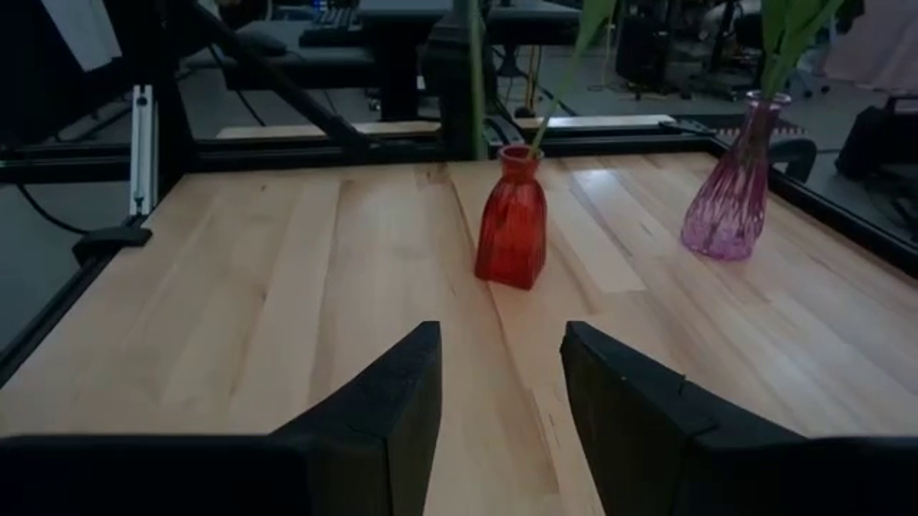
Input: Is there a red vase in this image? Write 1 for yes and 0 for no.
Output: 1
